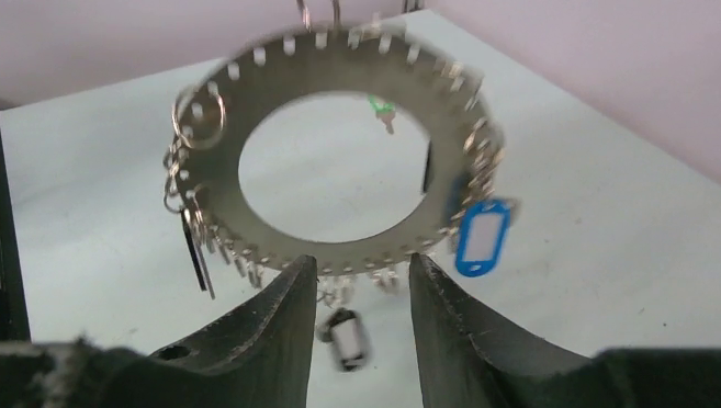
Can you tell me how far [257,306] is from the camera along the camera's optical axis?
3.93 inches

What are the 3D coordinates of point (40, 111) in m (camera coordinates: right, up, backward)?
(-0.421, 0.122, -0.621)

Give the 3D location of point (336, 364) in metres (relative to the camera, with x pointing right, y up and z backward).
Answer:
(-0.019, -0.128, -0.375)

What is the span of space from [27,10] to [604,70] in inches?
30.36

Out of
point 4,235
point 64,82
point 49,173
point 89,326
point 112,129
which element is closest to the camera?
point 89,326

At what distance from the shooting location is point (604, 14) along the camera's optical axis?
60.5cm

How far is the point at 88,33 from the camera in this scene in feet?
2.222

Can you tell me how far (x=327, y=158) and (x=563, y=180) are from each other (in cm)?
27.6

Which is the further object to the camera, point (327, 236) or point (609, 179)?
point (609, 179)

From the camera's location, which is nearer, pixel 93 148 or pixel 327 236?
pixel 327 236

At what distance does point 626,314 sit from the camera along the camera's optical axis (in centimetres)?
41.6

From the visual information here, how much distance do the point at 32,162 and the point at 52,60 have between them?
212 millimetres

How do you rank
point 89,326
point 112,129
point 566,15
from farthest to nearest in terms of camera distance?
point 566,15, point 112,129, point 89,326

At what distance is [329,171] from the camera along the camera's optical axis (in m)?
0.544

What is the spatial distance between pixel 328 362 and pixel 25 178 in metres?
0.410

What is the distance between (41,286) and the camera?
424 millimetres

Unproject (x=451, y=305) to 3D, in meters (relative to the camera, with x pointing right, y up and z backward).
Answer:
(0.019, -0.021, -0.099)

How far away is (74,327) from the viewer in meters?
0.396

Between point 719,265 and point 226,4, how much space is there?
74.2cm

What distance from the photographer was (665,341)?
15.60 inches

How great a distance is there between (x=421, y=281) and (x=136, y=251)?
40.6cm

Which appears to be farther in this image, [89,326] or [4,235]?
[4,235]

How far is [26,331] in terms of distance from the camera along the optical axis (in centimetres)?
39.5
